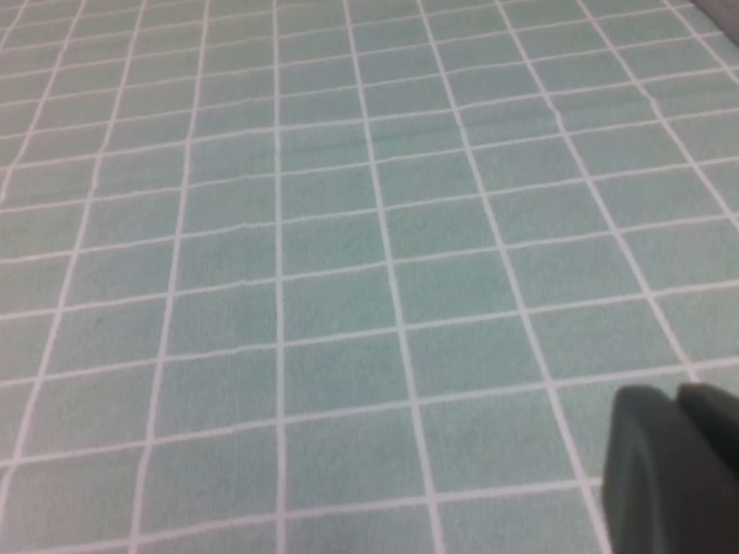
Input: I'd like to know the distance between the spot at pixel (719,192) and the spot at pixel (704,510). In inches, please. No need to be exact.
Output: 14 inches
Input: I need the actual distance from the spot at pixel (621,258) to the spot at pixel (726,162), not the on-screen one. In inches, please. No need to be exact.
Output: 4 inches
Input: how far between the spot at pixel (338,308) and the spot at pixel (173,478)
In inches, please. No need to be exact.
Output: 4 inches
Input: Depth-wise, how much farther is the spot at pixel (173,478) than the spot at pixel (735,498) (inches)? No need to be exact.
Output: 9 inches
